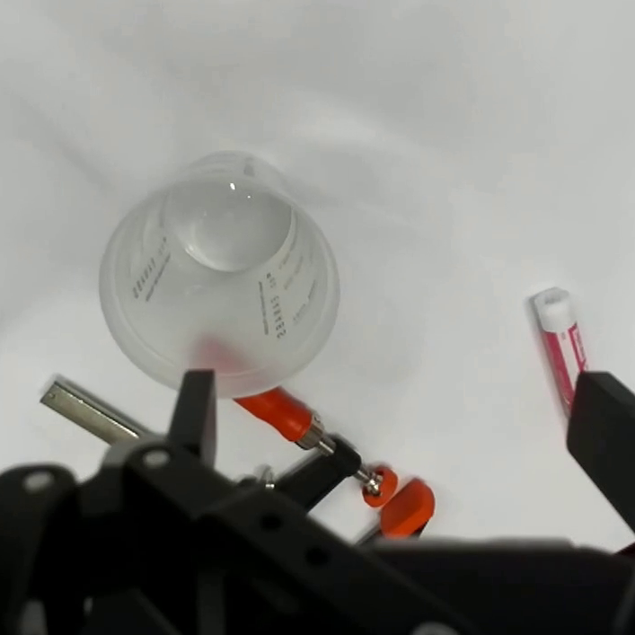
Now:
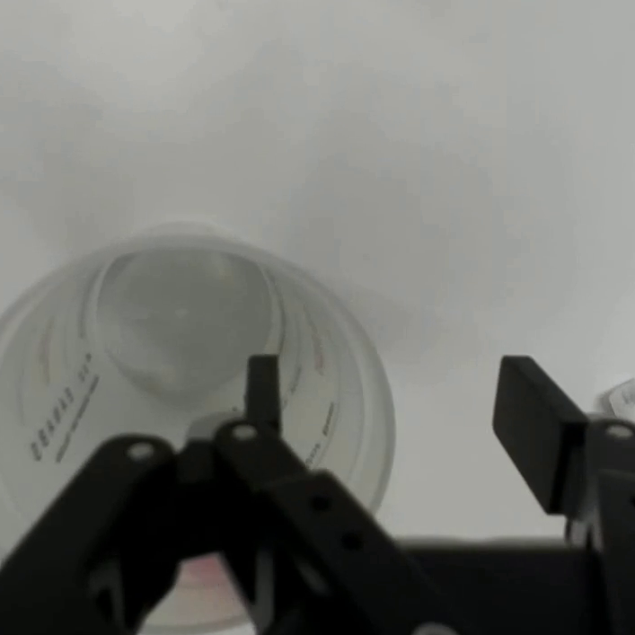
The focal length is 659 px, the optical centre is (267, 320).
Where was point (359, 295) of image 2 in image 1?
[350, 210]
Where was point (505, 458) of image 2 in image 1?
[450, 335]
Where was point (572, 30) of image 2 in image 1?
[520, 26]
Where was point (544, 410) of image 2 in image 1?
on the gripper
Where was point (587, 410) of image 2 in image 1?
[515, 305]
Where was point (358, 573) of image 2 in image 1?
on the gripper
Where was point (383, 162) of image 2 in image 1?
[373, 116]
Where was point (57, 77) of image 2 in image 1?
[151, 50]
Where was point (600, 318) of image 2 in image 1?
[528, 239]
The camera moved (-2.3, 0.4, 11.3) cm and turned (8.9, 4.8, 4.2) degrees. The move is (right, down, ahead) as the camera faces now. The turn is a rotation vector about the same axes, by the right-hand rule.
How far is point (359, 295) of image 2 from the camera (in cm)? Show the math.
Match in image 1: (350, 210)
Lens distortion: small
Without the rotation = (350, 210) rotated by (-8.9, -4.8, -4.2) degrees = (289, 310)
Shift in x = 289 - 359 = -70 px
Pixels from centre = 289 - 267 = 22 px
Depth = (focal length × move right - pixels from centre × move ahead) / shift = (659 × (-2.3) - 22 × 11.3) / (-70) = (-1515.7 - 248.6) / (-70) = -1764.3 / (-70) = 25.2 cm
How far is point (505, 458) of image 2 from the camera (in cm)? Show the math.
Match in image 1: (450, 335)
Lens distortion: small
Without the rotation = (450, 335) rotated by (-8.9, -4.8, -4.2) degrees = (398, 426)
Shift in x = 398 - 505 = -107 px
Pixels from centre = 398 - 267 = 131 px
Depth = (focal length × move right - pixels from centre × move ahead) / shift = (659 × (-2.3) - 131 × 11.3) / (-107) = (-1515.7 - 1480.3) / (-107) = -2996 / (-107) = 28.0 cm
